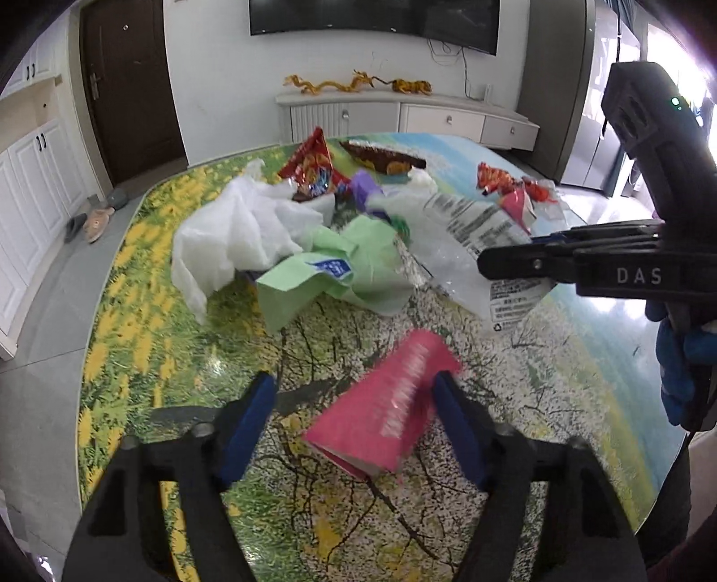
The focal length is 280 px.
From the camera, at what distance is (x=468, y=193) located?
0.925 ft

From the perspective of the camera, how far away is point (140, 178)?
1550 millimetres

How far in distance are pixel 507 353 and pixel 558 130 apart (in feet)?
7.104

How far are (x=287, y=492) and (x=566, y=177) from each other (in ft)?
7.625

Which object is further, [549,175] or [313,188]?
[549,175]

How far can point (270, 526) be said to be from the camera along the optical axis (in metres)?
0.092

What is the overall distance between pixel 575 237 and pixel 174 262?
9.10 inches

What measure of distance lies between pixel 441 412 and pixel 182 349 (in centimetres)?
15.6

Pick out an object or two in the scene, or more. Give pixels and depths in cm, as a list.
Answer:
- pink carton [386, 403]: 10.2 cm
- TV cabinet [403, 117]: 124.8 cm
- white bag [233, 233]: 12.3 cm

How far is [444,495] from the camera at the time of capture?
0.102 metres

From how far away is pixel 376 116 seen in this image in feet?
3.957

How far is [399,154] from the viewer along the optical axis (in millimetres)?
276

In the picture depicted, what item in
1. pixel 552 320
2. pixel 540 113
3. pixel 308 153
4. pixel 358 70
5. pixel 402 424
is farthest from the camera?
pixel 540 113

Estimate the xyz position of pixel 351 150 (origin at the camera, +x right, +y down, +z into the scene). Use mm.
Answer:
(-4, -182, 295)

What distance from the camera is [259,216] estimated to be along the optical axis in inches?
5.47

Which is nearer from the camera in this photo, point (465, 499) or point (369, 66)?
point (465, 499)

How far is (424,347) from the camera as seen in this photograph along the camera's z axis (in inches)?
4.87

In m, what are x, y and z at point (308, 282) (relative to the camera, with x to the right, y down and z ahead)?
(-0.022, -0.009, 0.129)
